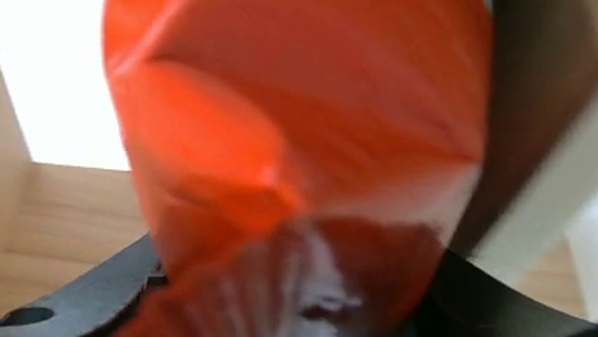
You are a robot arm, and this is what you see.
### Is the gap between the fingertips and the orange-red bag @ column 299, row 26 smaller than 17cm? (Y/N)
Y.

